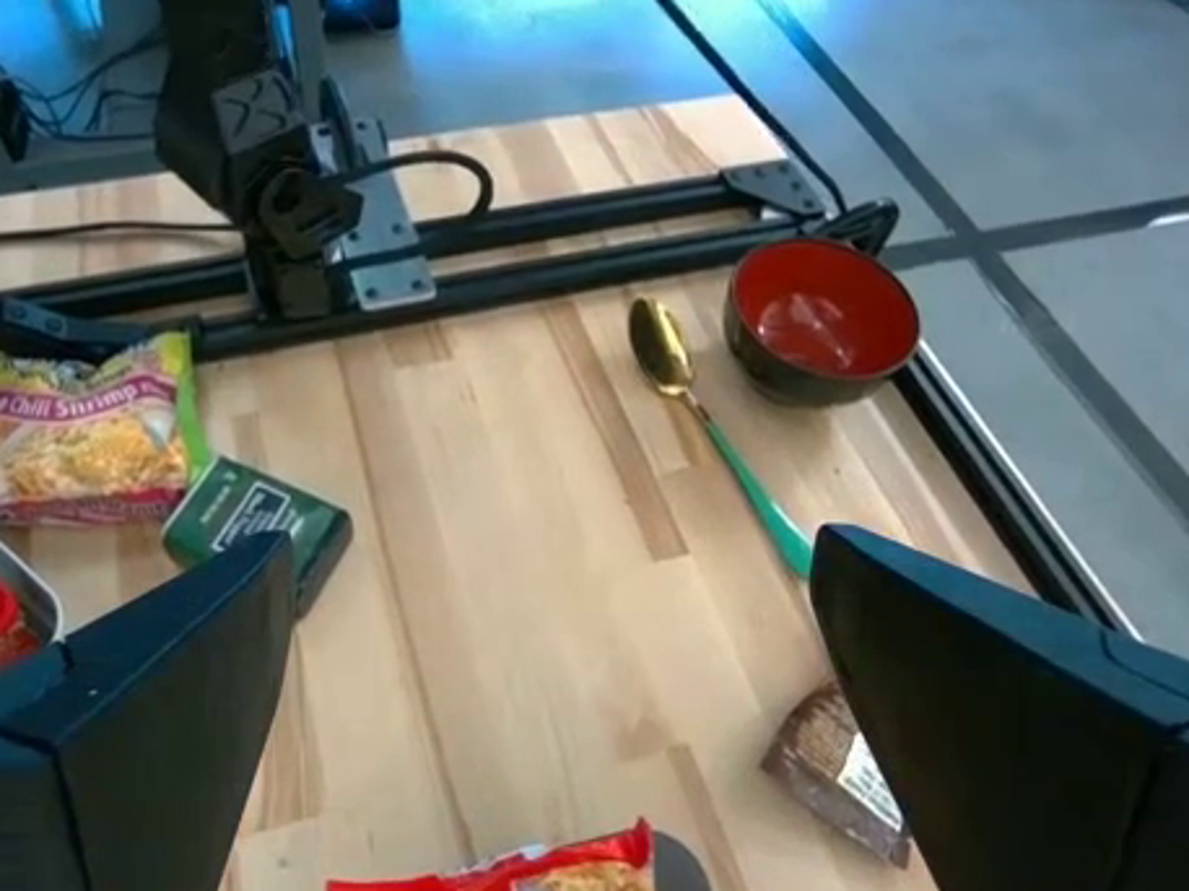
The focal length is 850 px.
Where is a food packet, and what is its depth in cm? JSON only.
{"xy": [86, 453], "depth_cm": 43.6}
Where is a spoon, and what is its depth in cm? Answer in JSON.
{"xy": [650, 328], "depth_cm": 54.1}
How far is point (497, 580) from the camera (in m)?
0.464
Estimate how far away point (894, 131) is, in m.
2.133
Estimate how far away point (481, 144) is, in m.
0.675
